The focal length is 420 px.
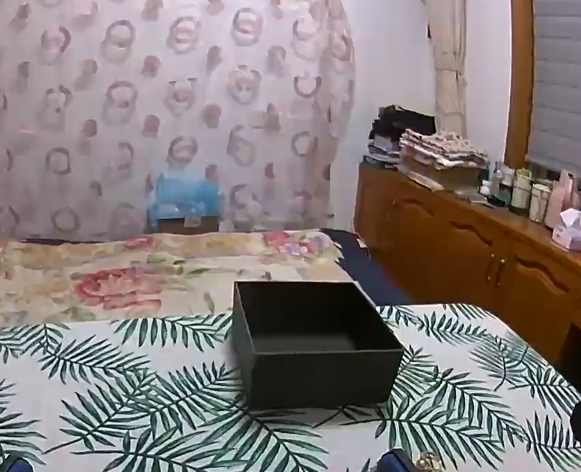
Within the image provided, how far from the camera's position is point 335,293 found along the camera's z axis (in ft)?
1.444

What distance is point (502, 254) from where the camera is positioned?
1.462 m

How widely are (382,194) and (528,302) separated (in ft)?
3.544

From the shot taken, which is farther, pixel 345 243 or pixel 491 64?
pixel 491 64

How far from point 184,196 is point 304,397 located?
1.907m

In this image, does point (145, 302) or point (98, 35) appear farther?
point (98, 35)

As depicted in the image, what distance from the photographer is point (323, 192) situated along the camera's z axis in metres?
2.384

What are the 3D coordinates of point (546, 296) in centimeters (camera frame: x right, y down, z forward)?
(87.9, 14.1, 124.1)

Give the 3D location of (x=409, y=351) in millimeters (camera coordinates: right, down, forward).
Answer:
(132, 118, 436)

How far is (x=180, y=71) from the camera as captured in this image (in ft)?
6.552

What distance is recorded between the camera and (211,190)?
7.134 ft

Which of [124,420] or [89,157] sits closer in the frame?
[124,420]

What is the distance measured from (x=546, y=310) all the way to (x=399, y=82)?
1.590 metres

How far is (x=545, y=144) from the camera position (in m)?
1.729

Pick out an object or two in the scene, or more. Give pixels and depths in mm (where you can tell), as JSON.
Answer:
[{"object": "table", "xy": [104, 406], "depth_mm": 294}, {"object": "open black box", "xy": [317, 351]}]

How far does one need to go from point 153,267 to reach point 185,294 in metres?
0.212

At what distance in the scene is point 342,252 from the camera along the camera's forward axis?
1.557 meters

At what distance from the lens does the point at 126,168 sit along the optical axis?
2.036 metres
